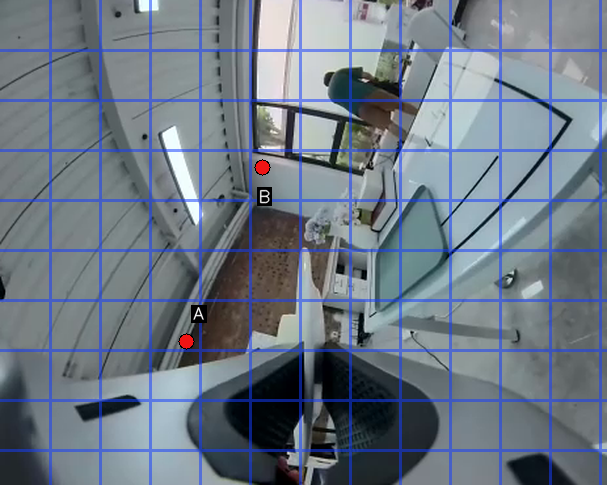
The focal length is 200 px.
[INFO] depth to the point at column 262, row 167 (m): 3.60
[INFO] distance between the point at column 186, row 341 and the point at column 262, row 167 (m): 3.16
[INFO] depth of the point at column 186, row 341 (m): 2.46
